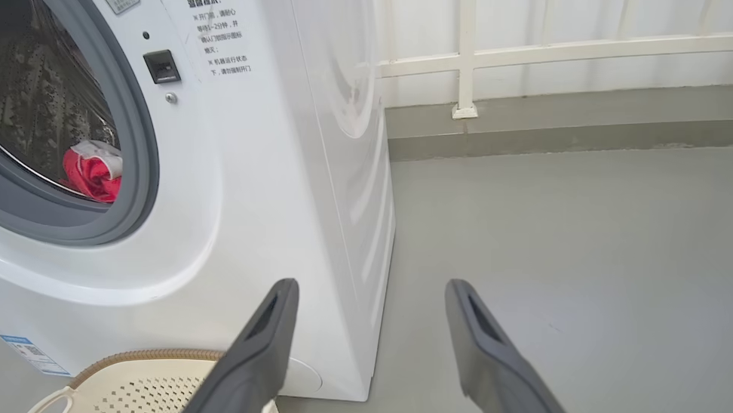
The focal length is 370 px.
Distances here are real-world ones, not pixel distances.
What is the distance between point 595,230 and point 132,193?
0.818m

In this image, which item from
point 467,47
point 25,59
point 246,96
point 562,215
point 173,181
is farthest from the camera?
point 467,47

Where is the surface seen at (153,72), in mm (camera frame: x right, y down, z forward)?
(-158, -99, 286)

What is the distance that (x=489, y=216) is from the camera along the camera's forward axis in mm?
869

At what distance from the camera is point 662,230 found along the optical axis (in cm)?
73.9

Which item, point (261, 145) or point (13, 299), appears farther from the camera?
point (13, 299)

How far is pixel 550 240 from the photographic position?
2.517 feet

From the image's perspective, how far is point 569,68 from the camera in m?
1.219

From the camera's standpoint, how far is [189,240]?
374 millimetres

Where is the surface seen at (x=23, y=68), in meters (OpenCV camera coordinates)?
(-0.540, -0.219, 0.587)

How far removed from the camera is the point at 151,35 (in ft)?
0.900

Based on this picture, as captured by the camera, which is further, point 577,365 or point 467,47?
point 467,47

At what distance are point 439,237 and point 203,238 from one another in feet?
1.857

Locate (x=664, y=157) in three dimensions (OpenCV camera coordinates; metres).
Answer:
(0.766, -0.126, 0.968)

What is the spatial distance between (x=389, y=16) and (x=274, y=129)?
0.968 metres

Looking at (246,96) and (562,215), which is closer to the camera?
(246,96)

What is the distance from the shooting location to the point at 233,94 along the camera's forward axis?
0.269 metres

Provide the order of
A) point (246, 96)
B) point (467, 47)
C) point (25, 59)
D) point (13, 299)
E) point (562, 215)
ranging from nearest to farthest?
1. point (246, 96)
2. point (13, 299)
3. point (25, 59)
4. point (562, 215)
5. point (467, 47)

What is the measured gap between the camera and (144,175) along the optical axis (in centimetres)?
34.0

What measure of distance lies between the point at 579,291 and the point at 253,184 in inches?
23.55

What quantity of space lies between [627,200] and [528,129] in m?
0.330

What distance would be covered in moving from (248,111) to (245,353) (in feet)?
0.751

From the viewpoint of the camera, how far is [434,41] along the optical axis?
115.3 cm
